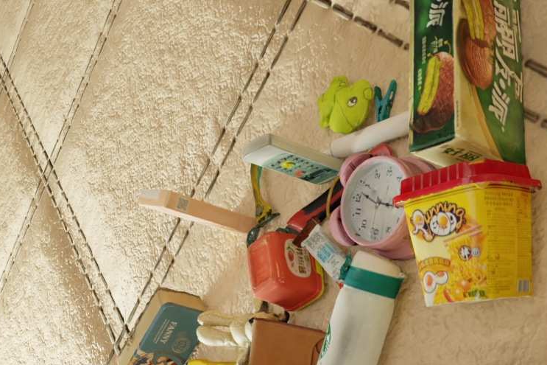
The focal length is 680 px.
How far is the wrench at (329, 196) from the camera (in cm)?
88.6
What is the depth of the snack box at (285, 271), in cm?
86.7
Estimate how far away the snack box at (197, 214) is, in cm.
97.5
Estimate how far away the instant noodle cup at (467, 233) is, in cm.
64.2
